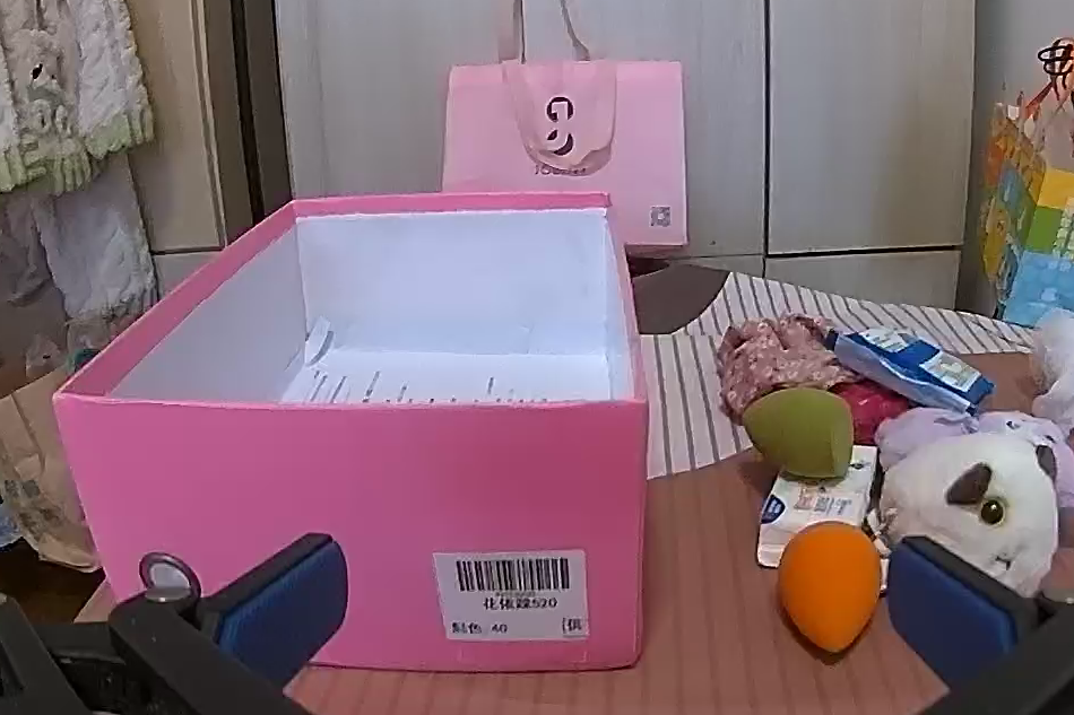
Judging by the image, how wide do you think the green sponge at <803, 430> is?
Something like 4.8 cm.
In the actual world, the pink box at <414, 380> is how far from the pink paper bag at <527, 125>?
Close to 64.4 cm.
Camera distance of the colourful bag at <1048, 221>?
Roughly 84.2 cm from the viewpoint.
